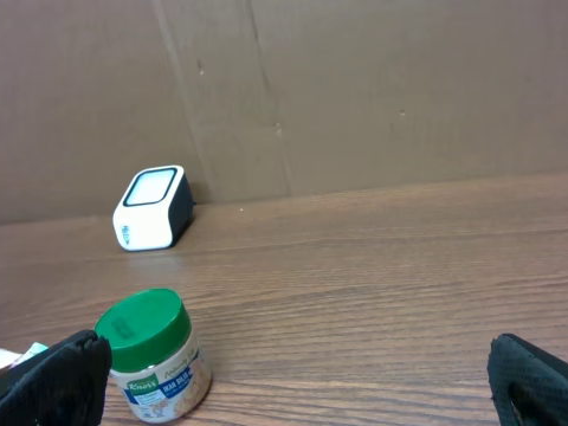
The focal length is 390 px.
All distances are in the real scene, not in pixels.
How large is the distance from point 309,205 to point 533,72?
1.202 ft

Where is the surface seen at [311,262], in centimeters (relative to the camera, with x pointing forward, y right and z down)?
(46.7, 3.5, 6.0)

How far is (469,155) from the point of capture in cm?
56.9

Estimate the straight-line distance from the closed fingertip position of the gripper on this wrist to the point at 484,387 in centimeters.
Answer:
24.3

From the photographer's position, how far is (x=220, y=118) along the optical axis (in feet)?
2.072

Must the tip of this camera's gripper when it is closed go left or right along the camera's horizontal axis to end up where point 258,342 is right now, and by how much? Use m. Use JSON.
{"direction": "left", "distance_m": 0.029}

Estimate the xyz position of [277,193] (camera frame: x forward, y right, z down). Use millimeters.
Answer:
(670, -10, -34)

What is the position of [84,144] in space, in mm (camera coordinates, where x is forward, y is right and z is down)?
(720, -363, -125)

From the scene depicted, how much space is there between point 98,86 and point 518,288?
67.6cm

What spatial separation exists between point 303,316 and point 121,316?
16.7cm

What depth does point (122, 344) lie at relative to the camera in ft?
0.891

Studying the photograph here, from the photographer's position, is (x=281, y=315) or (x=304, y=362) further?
(x=281, y=315)

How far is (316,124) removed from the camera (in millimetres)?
600

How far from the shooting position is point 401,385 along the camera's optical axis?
0.287m

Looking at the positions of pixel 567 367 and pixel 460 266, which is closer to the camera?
pixel 567 367

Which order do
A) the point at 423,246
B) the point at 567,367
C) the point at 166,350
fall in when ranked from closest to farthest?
the point at 567,367, the point at 166,350, the point at 423,246

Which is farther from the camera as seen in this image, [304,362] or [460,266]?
[460,266]

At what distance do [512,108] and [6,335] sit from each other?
0.713 metres

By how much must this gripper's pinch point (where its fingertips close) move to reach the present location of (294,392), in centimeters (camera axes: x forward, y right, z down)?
(20.9, 0.3, 10.8)

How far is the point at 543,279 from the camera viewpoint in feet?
1.155

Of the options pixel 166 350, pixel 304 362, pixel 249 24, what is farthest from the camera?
pixel 249 24

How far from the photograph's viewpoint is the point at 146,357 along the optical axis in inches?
10.75

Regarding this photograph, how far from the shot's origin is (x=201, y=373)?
0.311 metres

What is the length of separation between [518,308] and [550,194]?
24.5 centimetres

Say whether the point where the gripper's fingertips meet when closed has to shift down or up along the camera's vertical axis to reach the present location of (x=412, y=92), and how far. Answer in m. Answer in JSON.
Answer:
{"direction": "up", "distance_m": 0.209}

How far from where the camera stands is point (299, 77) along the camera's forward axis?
57.3 cm

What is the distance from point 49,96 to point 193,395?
0.621 m
